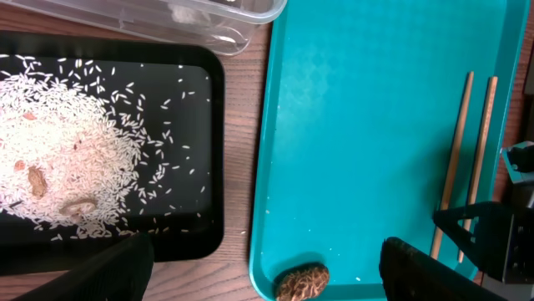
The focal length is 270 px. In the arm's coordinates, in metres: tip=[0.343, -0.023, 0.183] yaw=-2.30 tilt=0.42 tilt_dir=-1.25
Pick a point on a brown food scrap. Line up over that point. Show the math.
Brown food scrap: pixel (36, 176)
Spot straight below the gripper: (226, 167)
Gap right in the image ≈ -0.166 m
Gap up in the image ≈ -0.003 m
Image right, in the arm's axes = (cos(yaw), sin(yaw)) = (cos(-2.30), sin(-2.30)) = (-0.666, -0.746)
Image up, in the arm's axes = (-sin(yaw), cos(yaw)) = (0.746, -0.666)
Move = gap right × image right + gap up × image up = -0.166 × (-0.666, -0.746) + (-0.003) × (0.746, -0.666) = (0.108, 0.126) m
Target = tip + move = (0.343, -0.023) + (0.108, 0.126) = (0.451, 0.103) m
Distance to move = √(0.108² + 0.126²) = 0.166 m
Lined up before the move (within 0.02 m)? 0.166 ≥ 0.02, so no
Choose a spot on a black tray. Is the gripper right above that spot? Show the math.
Black tray: pixel (148, 61)
Spot straight below the gripper: (226, 167)
Gap right in the image ≈ -0.070 m
Gap up in the image ≈ 0.100 m
Image right, in the arm's axes = (cos(yaw), sin(yaw)) = (cos(-2.30), sin(-2.30)) = (-0.666, -0.746)
Image up, in the arm's axes = (-sin(yaw), cos(yaw)) = (0.746, -0.666)
Move = gap right × image right + gap up × image up = -0.070 × (-0.666, -0.746) + 0.100 × (0.746, -0.666) = (0.121, -0.014) m
Target = tip + move = (0.343, -0.023) + (0.121, -0.014) = (0.464, -0.037) m
Distance to move = √(0.121² + (-0.014)²) = 0.122 m
Lined up (within 0.02 m)? 0.122 ≥ 0.02, so no
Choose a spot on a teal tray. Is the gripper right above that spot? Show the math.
Teal tray: pixel (373, 59)
Spot straight below the gripper: (226, 167)
Gap right in the image ≈ 0.161 m
Gap up in the image ≈ 0.117 m
Image right, in the arm's axes = (cos(yaw), sin(yaw)) = (cos(-2.30), sin(-2.30)) = (-0.666, -0.746)
Image up, in the arm's axes = (-sin(yaw), cos(yaw)) = (0.746, -0.666)
Move = gap right × image right + gap up × image up = 0.161 × (-0.666, -0.746) + 0.117 × (0.746, -0.666) = (-0.020, -0.198) m
Target = tip + move = (0.343, -0.023) + (-0.020, -0.198) = (0.323, -0.221) m
Distance to move = √((-0.020)² + (-0.198)²) = 0.199 m
Lined up (within 0.02 m)? 0.199 ≥ 0.02, so no
